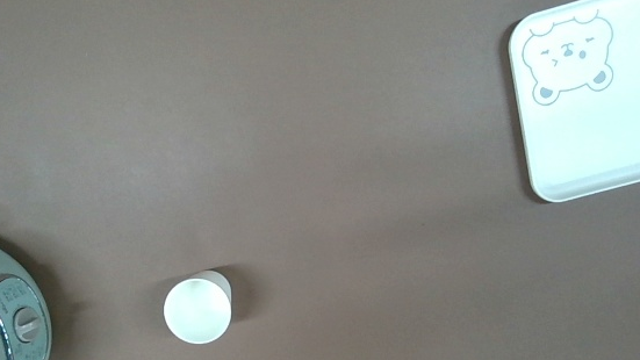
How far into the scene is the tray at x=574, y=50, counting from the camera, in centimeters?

51.8cm from the camera.

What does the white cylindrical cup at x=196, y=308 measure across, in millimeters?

Just about 75mm.

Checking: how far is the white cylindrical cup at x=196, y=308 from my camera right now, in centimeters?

Approximately 51.0cm.

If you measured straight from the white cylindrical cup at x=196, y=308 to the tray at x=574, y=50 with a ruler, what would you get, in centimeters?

Just about 52.8cm.

